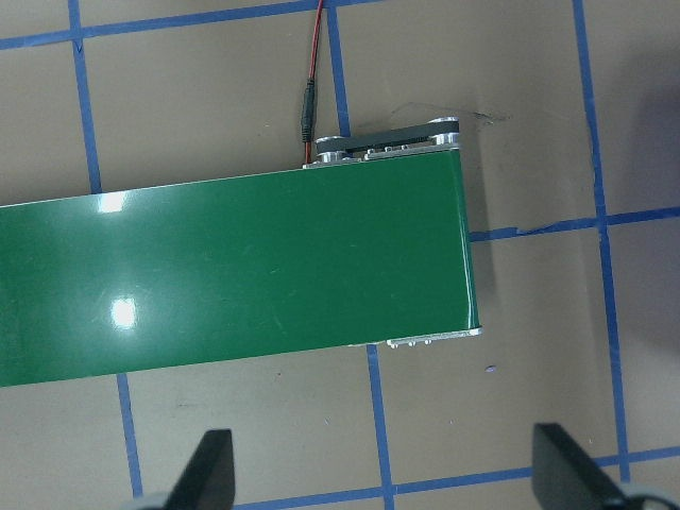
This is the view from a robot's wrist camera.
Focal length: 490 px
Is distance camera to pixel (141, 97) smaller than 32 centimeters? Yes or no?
No
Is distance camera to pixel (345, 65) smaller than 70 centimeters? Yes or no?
Yes
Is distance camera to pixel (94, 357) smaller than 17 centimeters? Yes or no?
No
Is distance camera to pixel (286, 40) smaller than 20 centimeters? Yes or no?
No
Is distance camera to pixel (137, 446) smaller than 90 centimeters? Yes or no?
Yes
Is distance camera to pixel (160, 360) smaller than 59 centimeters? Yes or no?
Yes
